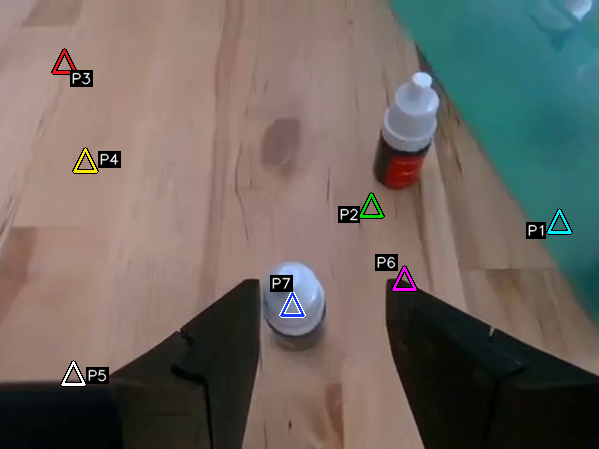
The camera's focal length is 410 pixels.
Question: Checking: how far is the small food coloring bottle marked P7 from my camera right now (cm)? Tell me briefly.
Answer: Looks like 10.7cm.

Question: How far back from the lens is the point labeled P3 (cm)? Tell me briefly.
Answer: 20.9cm from the camera.

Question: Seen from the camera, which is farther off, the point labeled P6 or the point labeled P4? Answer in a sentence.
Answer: The point labeled P4 lies farther out.

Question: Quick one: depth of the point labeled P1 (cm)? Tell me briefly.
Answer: Estimated at 14.2cm.

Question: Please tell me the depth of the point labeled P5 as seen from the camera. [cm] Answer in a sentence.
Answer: It's 13.6cm away.

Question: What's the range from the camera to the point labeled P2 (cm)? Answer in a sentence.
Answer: It's roughly 16.2cm from the lens.

